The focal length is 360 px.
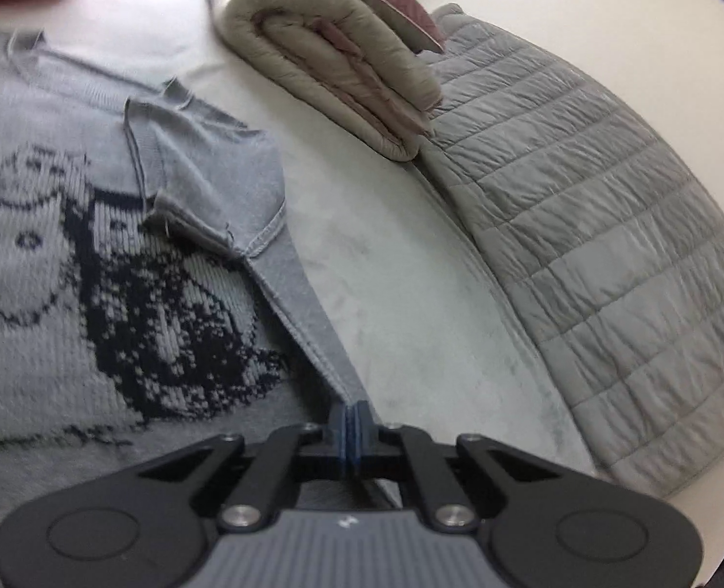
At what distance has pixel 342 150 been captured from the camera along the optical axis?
0.57 meters

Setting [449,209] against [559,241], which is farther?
[449,209]

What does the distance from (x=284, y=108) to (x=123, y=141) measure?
36.6 centimetres

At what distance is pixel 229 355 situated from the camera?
0.535 ft

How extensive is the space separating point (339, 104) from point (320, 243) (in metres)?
0.50

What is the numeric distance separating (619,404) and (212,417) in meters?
0.67

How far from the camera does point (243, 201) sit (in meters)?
0.25

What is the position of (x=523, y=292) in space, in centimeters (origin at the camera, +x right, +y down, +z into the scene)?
(31.7, -0.7, 67.3)

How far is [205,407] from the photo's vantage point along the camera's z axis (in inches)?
5.33

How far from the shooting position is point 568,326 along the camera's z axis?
2.018 ft

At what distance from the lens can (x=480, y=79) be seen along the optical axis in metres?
0.92

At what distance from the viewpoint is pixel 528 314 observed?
65.3cm

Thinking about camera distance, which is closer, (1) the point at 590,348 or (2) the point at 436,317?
(2) the point at 436,317

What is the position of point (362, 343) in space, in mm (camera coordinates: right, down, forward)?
(1, 36, 270)

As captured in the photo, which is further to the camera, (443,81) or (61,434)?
(443,81)

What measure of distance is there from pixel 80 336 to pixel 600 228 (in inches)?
32.15

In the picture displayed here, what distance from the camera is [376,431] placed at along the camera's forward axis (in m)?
0.12
